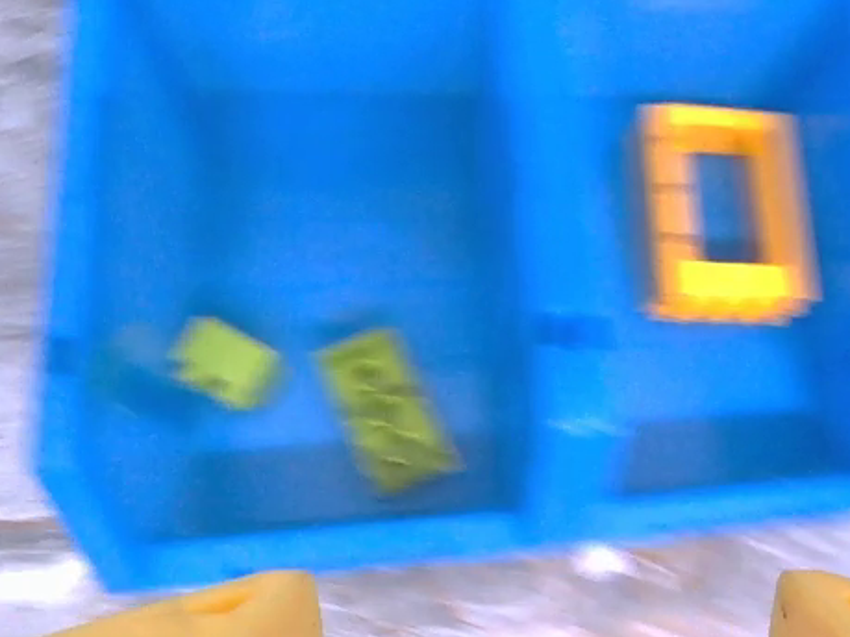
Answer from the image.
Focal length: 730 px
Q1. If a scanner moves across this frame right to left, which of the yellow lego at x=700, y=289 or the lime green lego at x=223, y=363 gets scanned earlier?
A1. The yellow lego

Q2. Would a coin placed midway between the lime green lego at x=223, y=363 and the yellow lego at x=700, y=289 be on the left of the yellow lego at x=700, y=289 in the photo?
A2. Yes

